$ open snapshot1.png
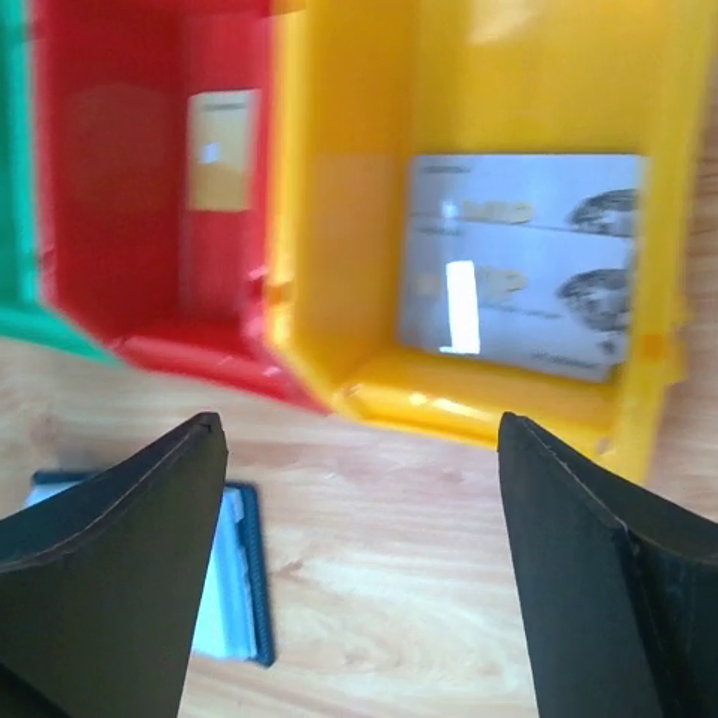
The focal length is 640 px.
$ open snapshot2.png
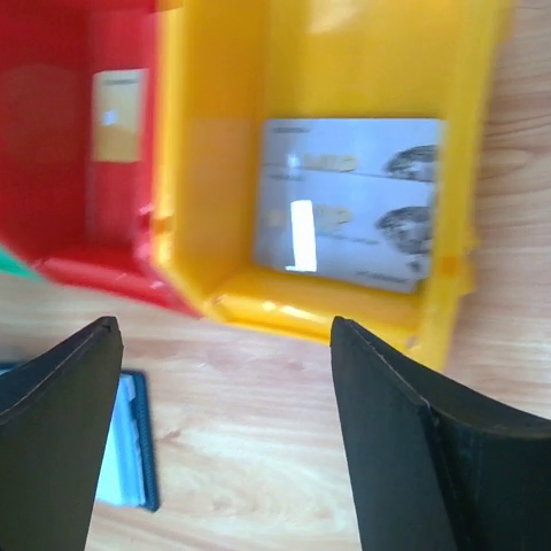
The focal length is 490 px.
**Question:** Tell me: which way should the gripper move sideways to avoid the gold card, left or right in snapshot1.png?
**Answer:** Right.

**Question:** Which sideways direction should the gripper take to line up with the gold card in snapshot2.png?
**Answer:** Left.

